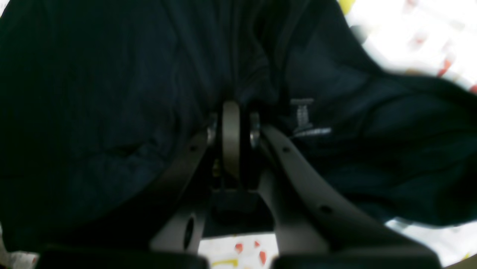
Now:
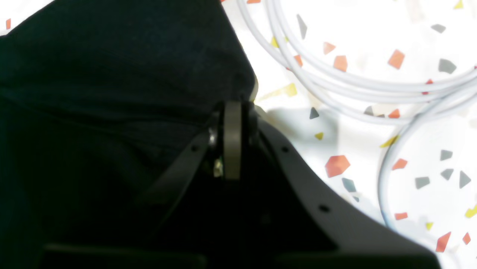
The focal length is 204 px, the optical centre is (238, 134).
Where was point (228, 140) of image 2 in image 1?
moved
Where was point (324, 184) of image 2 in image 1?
on the gripper
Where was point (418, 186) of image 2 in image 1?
out of view
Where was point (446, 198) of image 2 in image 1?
out of view
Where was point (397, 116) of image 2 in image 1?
out of view
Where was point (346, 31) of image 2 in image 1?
out of view
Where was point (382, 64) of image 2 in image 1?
out of view
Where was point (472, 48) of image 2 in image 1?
out of view
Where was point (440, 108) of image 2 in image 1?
out of view
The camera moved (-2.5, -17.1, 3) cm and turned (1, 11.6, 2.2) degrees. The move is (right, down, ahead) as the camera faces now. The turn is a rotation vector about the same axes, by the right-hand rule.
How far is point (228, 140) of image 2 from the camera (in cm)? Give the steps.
In image 1: it moved, so can't triangulate
Depth by eye ≈ 9.6 cm
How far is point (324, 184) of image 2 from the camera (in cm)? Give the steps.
In image 1: it moves with the camera, so can't triangulate
Depth by eye ≈ 6.7 cm
